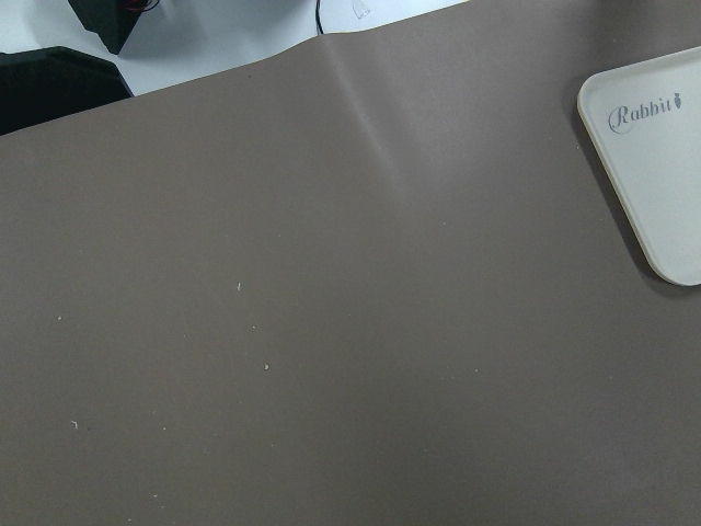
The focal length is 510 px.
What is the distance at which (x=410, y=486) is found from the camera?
1.338ft

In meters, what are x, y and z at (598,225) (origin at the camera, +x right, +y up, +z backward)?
(0.230, 0.038, -0.473)

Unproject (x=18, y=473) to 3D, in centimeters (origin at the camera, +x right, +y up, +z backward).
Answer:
(-25.6, -16.0, -38.9)

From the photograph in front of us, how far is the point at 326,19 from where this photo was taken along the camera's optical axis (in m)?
0.62

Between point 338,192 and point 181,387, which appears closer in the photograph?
point 181,387

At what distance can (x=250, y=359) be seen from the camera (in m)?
0.42

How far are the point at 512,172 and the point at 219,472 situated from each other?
0.36 metres

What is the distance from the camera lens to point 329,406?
1.370 feet

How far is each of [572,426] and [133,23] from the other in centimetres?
63.0

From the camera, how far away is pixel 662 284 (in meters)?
0.46

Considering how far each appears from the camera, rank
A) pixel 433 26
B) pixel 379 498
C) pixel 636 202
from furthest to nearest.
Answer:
pixel 433 26 → pixel 636 202 → pixel 379 498

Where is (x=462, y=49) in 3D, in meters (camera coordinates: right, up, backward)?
(0.111, 0.215, -0.506)

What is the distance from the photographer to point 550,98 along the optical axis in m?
0.50

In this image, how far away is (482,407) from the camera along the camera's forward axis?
1.400 feet

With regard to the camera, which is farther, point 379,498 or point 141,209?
point 141,209

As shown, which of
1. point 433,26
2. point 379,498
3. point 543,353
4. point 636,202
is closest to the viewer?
point 379,498

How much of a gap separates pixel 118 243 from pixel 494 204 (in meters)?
0.34

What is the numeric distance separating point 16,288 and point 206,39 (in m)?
0.36

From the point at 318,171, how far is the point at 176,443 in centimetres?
25.8

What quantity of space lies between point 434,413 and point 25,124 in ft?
1.53

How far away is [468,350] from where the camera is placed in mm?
437

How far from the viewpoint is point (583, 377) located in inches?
17.28
